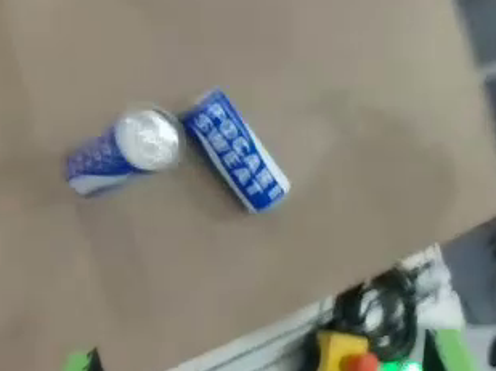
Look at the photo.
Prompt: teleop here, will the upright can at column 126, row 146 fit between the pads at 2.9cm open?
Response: No.

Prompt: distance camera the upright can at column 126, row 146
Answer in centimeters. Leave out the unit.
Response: 41.9

